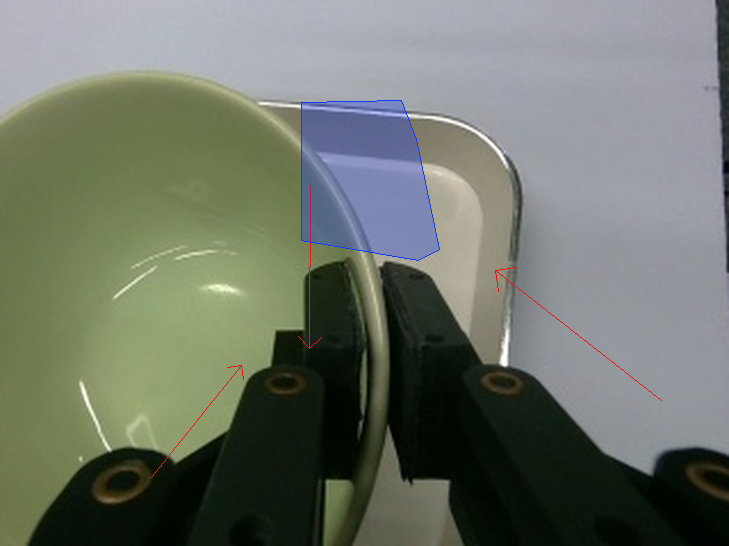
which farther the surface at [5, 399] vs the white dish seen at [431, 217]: the white dish seen at [431, 217]
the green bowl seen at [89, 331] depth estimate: 13.8 centimeters
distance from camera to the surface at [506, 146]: 17.8 centimeters
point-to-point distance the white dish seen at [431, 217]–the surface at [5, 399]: 13.4 centimeters
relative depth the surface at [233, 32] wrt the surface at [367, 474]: 13.3 centimeters
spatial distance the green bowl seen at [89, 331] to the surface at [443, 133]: 12.6 centimeters
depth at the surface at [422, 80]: 19.0 centimeters
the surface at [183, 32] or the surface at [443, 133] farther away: the surface at [183, 32]
